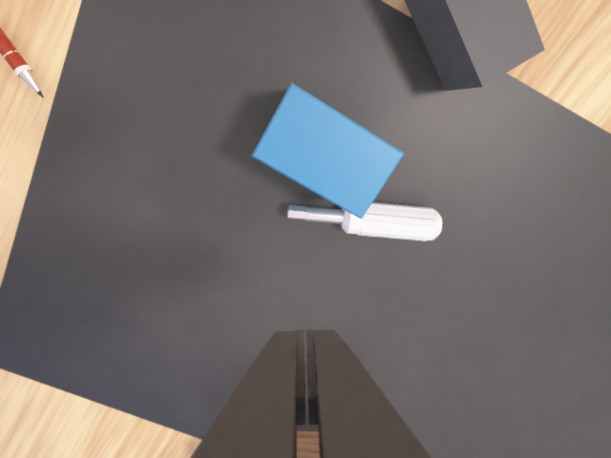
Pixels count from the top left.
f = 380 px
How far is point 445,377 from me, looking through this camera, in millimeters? 257 mm
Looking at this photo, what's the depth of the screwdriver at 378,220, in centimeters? 20.3 cm
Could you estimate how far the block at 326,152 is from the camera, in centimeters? 15.8 cm
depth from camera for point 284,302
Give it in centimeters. 23.7 cm
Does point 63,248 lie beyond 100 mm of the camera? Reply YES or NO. YES
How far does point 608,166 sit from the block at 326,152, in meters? 0.172 m
